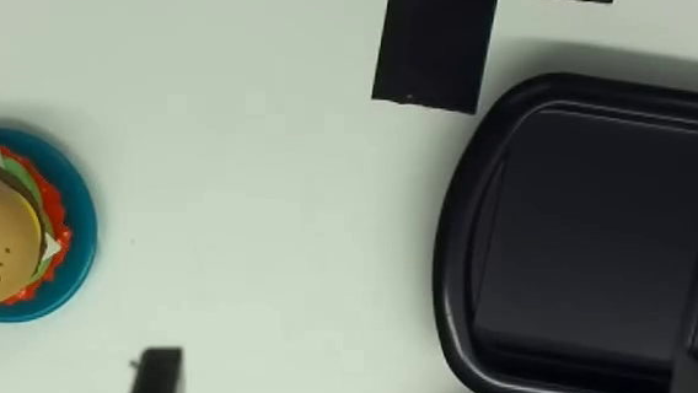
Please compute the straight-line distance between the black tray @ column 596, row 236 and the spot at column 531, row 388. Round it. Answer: Approx. 8 cm
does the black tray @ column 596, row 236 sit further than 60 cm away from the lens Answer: Nope
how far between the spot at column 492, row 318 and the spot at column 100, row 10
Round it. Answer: Approx. 25 cm
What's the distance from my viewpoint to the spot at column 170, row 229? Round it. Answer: Approx. 45 cm
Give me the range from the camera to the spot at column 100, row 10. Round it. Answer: Approx. 44 cm
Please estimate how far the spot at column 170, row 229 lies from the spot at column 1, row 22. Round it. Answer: Approx. 13 cm
